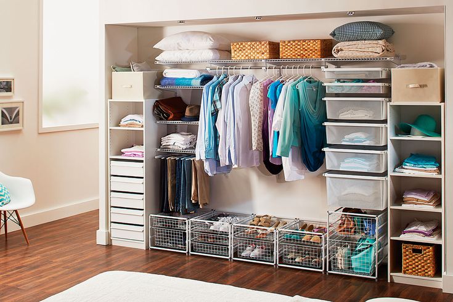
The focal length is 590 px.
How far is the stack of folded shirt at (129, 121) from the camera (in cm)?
527.7
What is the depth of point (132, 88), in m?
5.227
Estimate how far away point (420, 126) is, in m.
4.328
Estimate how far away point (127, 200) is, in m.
5.277
